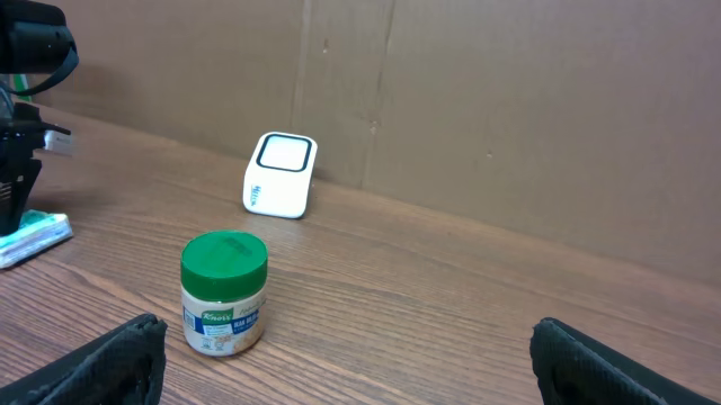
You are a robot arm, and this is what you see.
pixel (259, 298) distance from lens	289 millimetres
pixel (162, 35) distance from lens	676 millimetres
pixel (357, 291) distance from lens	402 millimetres
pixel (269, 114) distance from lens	666 millimetres
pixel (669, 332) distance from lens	426 millimetres
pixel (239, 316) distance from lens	277 millimetres
